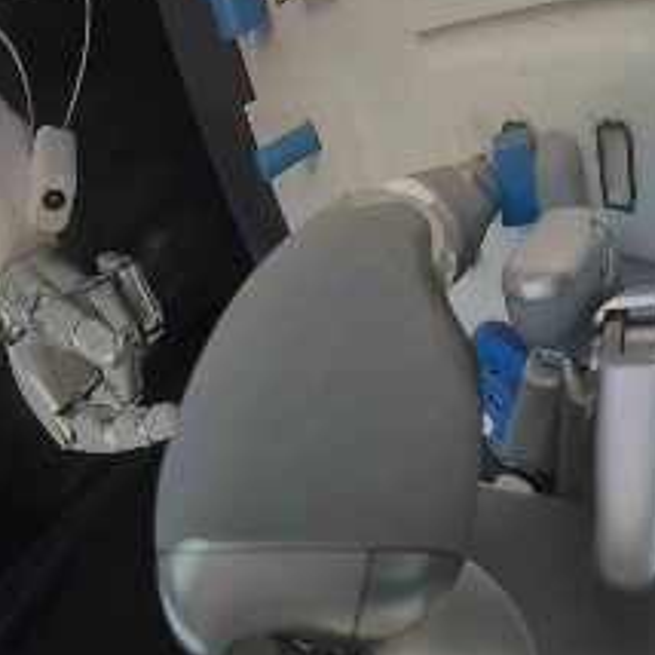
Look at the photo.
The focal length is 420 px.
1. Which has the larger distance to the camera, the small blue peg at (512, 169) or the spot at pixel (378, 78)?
The spot at pixel (378, 78).
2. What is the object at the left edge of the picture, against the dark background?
It is a metallic robot hand with jointed fingers.
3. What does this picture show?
A close-up view of grey robot hand parts over a white surface with blue plastic pieces, with another metallic robot hand against a dark background on the left.
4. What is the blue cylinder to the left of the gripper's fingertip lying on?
It is lying on the white surface.
